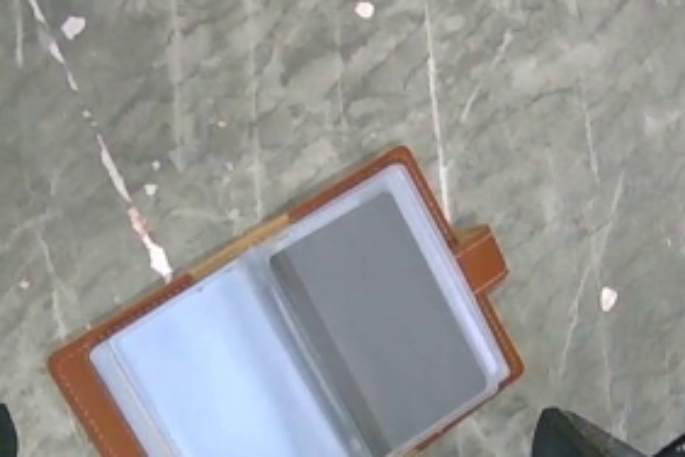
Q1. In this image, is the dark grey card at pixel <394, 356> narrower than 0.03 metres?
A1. no

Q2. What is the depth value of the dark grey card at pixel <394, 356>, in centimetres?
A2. approximately 35.2 centimetres

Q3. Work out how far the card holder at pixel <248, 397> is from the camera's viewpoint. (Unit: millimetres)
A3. approximately 333 millimetres

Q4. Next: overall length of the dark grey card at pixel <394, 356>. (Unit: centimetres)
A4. approximately 8.5 centimetres

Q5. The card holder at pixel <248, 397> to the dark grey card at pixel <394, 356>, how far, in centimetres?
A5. approximately 5.8 centimetres

